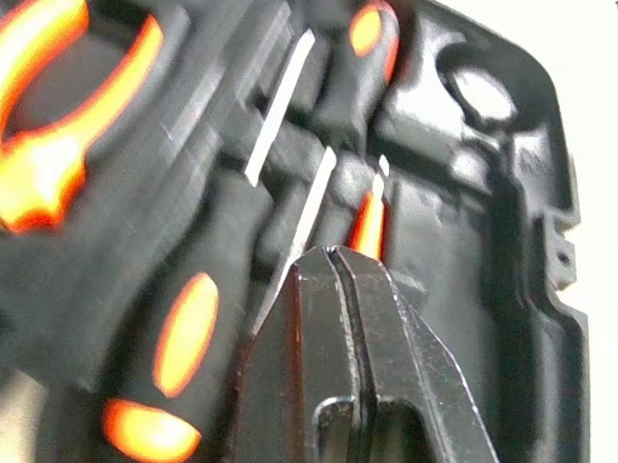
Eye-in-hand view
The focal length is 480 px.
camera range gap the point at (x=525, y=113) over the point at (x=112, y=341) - 0.112 meters
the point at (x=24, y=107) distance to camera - 0.136 meters
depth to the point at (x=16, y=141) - 0.131 meters
